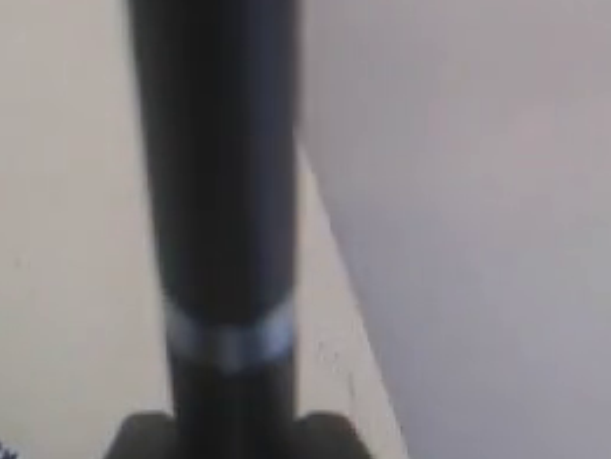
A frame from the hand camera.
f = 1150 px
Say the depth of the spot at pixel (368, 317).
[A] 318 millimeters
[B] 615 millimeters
B
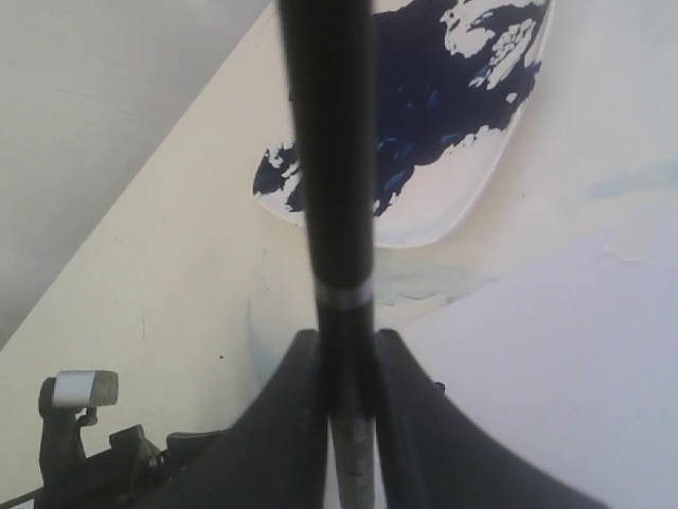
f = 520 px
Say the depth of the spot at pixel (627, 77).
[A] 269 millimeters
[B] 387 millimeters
A
